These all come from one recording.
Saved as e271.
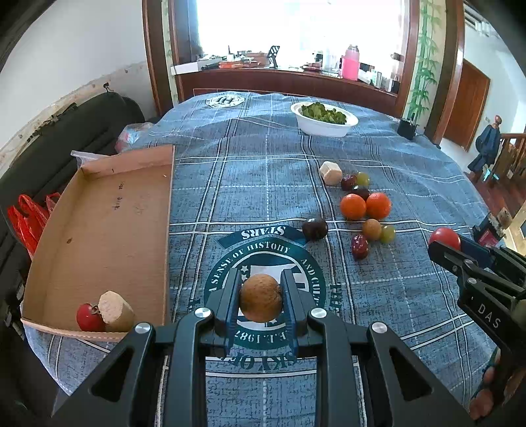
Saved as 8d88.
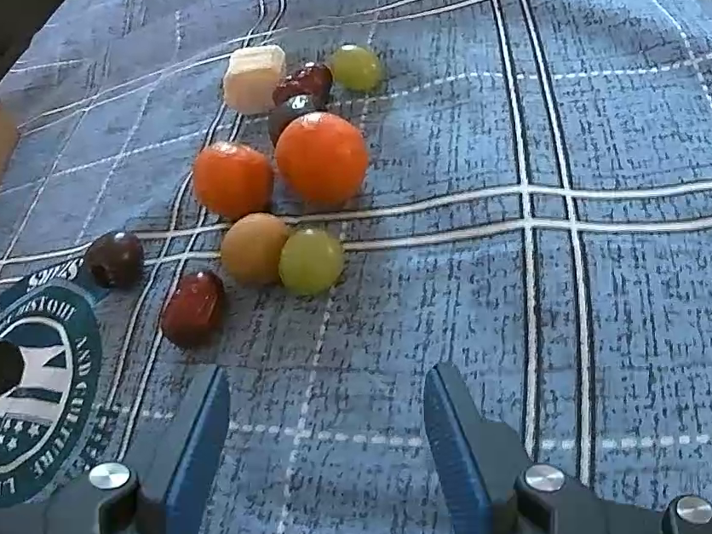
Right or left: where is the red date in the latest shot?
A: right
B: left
B
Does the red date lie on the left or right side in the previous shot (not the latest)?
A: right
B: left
A
